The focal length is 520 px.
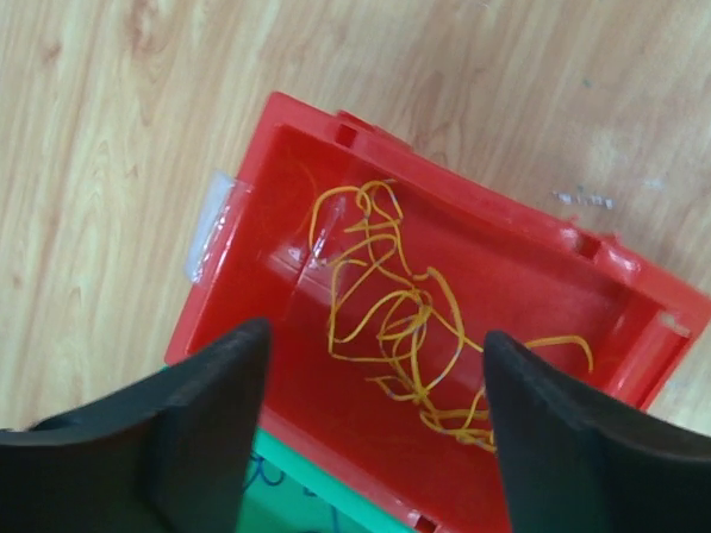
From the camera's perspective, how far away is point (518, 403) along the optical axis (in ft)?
0.35

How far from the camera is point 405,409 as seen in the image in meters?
0.24

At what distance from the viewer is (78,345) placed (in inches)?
13.37

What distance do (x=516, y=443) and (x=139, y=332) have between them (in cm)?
26.9

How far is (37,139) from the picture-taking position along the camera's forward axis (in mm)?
334

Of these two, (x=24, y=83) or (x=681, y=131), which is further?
(x=24, y=83)

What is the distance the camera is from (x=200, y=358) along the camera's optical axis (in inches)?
4.43

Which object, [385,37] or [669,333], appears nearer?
[669,333]

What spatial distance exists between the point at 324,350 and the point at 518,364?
16.4cm

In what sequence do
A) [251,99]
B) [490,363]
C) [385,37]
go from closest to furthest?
[490,363], [385,37], [251,99]

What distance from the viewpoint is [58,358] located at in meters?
0.35

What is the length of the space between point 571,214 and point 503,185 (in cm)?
3.3

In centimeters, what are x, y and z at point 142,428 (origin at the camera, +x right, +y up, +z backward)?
(-3.0, -2.3, -7.3)

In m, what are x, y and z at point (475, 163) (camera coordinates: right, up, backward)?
(0.057, 0.049, -0.241)

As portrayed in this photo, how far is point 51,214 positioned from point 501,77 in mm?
286

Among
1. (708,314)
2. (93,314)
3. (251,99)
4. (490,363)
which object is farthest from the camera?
(93,314)

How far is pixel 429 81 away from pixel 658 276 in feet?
0.46

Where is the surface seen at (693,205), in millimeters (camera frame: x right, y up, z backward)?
(143, 26, -210)

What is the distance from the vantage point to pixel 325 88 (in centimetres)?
26.4

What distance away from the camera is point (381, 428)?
0.22 meters

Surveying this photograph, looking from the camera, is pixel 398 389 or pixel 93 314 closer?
pixel 398 389

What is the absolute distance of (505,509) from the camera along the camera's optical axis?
20.0 centimetres

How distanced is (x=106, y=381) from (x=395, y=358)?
199mm
